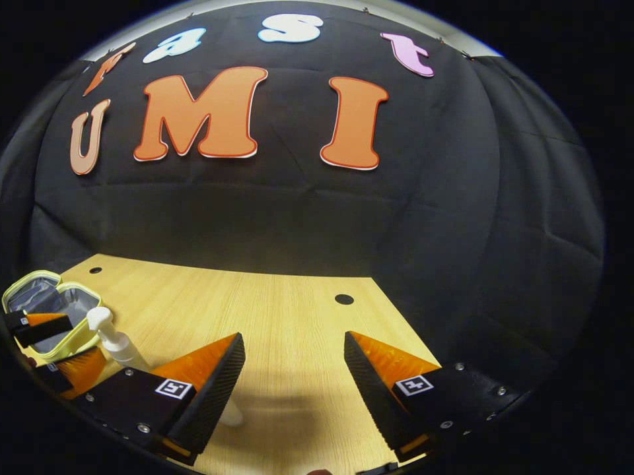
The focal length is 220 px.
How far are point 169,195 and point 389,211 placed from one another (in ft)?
2.055

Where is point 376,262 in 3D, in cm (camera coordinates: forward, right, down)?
(67.6, 19.8, 9.0)

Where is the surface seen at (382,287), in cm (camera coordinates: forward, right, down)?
(72.4, 24.0, 20.3)

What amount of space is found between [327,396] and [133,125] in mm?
847

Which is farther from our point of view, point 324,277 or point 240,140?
point 324,277

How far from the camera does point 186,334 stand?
323 millimetres

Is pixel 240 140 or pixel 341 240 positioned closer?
pixel 240 140

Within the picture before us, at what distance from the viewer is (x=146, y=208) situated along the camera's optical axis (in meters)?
0.467

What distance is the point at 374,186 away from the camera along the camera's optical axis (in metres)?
0.553

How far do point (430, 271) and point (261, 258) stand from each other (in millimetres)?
561

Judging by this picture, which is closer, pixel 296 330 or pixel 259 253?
pixel 296 330

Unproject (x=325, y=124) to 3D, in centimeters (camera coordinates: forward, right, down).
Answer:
(45.5, 3.2, -31.6)

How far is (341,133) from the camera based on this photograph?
47.2 centimetres

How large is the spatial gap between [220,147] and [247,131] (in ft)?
0.260

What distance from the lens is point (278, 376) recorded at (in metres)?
0.275

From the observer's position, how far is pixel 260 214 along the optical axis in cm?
54.1

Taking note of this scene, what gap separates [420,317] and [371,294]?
27.8cm

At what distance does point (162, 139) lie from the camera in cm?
38.5

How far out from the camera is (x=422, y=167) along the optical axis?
0.548m

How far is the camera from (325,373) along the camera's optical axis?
0.972 ft

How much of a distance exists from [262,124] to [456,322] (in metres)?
0.861
